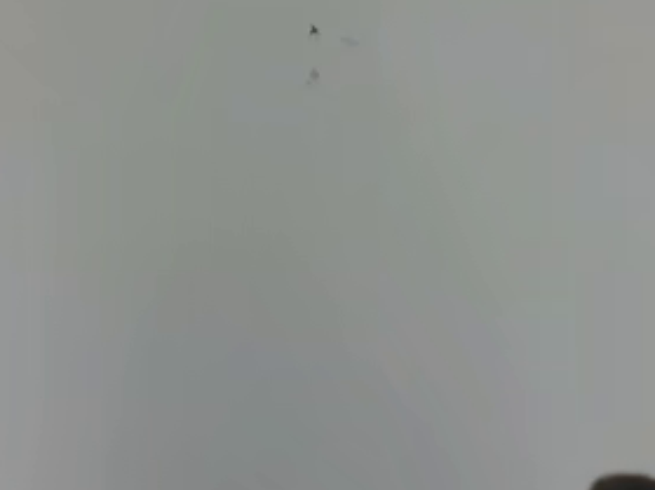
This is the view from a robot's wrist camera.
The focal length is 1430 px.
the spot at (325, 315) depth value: 504 millimetres
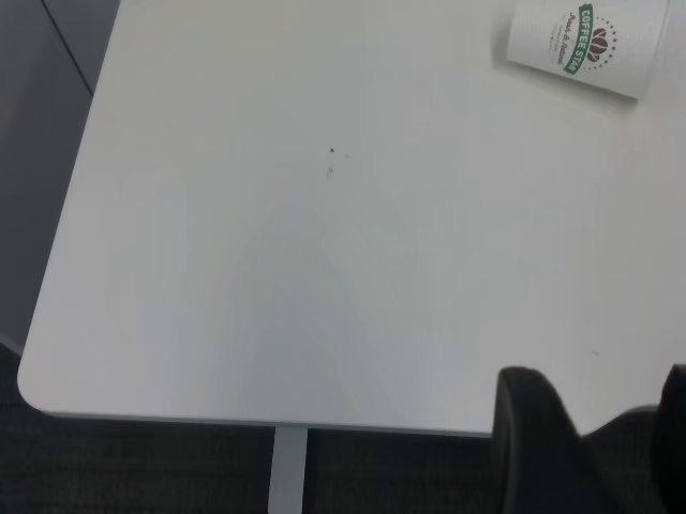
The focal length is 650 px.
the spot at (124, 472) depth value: 1261 millimetres
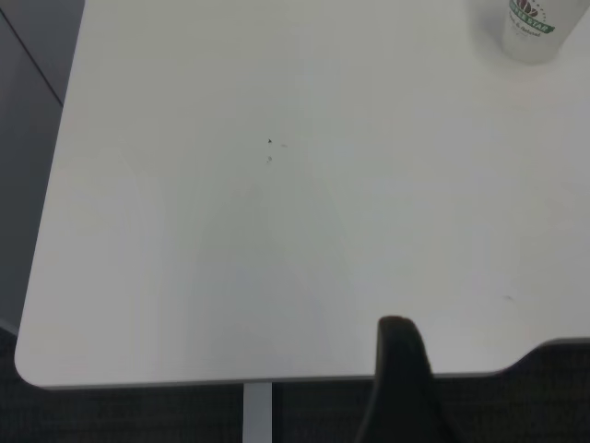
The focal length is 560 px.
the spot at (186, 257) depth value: 506 millimetres
